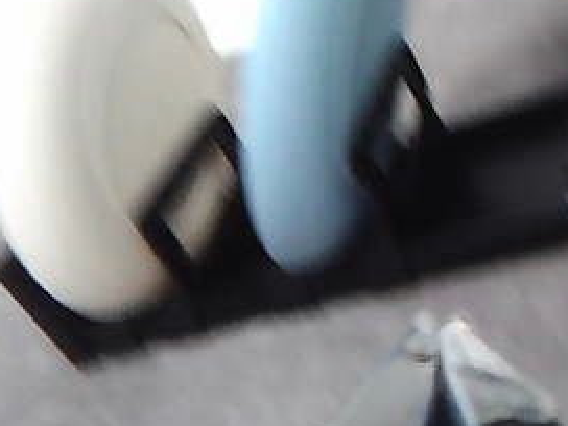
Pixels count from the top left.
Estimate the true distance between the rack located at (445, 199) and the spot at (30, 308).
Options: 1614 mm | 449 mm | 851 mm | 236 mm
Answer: 236 mm
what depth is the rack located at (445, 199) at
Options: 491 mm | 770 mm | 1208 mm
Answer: 491 mm
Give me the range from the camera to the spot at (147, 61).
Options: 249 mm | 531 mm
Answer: 531 mm
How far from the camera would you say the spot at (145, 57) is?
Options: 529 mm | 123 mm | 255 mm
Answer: 529 mm
